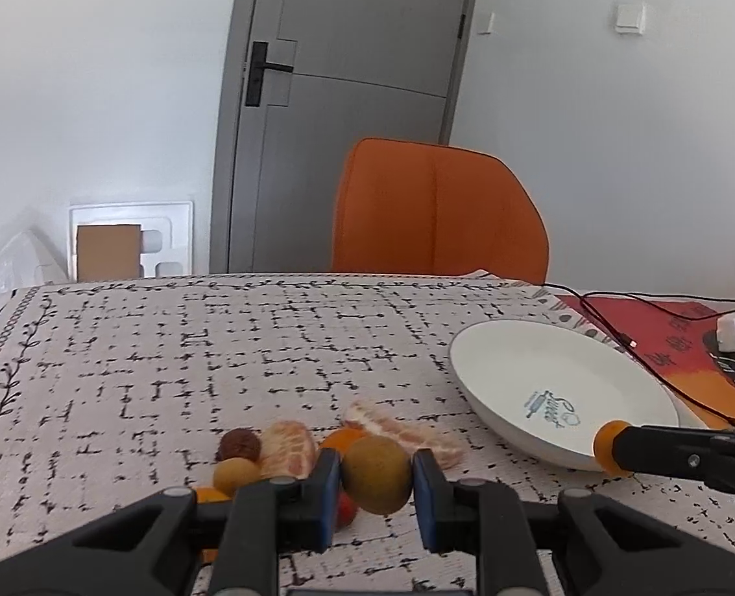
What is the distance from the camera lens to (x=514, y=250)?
956mm

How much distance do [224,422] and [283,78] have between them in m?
1.54

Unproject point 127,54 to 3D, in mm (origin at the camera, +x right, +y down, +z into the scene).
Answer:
(-816, -852, 1353)

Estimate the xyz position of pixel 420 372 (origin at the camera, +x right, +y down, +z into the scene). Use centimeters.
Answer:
(4.6, 6.4, 41.6)

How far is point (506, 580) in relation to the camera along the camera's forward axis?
0.197 feet

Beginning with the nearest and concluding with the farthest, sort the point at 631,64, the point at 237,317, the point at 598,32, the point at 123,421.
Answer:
the point at 123,421
the point at 237,317
the point at 631,64
the point at 598,32

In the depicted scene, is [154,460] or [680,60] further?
[680,60]

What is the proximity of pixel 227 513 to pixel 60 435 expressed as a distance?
0.26 meters

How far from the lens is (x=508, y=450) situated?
33.1cm

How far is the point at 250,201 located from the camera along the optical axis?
1.71m

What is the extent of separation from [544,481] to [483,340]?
0.507 ft

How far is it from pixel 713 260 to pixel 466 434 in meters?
0.85

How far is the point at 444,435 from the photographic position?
1.091 ft

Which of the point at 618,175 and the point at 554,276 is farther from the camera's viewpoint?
the point at 554,276

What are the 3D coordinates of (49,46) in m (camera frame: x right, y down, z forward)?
(-1.086, -0.896, 1.225)

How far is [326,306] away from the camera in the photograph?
50.6 cm

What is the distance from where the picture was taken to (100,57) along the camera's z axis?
4.334 ft

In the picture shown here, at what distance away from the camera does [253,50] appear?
1489 mm

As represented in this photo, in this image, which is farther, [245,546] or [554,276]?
[554,276]

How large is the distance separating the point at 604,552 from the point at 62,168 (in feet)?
6.02

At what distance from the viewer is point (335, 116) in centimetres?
168.8

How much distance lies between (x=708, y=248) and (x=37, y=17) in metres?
2.08

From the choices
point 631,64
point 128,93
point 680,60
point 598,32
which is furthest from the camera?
point 128,93
